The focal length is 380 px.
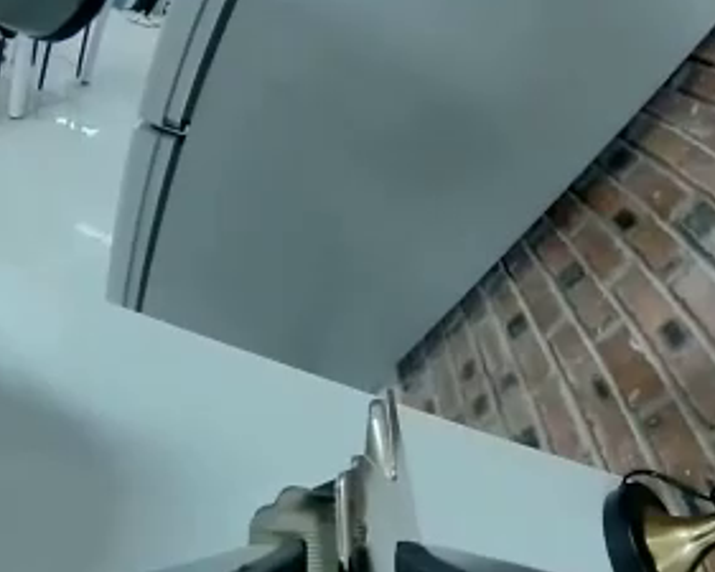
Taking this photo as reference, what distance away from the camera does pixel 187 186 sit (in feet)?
1.62

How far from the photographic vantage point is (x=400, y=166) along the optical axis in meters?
0.50

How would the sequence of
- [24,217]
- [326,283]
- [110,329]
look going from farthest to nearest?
1. [24,217]
2. [326,283]
3. [110,329]

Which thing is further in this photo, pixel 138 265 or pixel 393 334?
pixel 393 334

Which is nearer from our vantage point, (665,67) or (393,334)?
(665,67)

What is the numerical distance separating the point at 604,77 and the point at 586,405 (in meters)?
0.42

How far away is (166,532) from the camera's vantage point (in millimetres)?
108

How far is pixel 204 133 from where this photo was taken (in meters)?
0.45

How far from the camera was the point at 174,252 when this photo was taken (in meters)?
0.56

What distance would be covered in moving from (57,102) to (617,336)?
7.803ft

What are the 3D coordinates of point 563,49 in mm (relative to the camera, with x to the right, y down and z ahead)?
(245, -293, 410)

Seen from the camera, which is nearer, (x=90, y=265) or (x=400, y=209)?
(x=400, y=209)

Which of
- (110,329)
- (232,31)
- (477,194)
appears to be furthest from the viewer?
(477,194)

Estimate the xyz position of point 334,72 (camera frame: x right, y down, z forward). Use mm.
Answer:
(-25, -247, 425)

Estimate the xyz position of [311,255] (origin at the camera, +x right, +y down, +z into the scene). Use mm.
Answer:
(-69, -47, 582)

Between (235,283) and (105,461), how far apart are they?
50.4 centimetres

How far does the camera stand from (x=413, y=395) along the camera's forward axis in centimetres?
78.3

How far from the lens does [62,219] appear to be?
1135 millimetres

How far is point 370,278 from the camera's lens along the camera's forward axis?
0.61 m

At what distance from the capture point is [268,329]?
2.206 ft

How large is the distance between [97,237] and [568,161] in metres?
1.34

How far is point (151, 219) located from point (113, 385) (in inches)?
17.32

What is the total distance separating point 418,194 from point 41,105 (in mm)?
2040
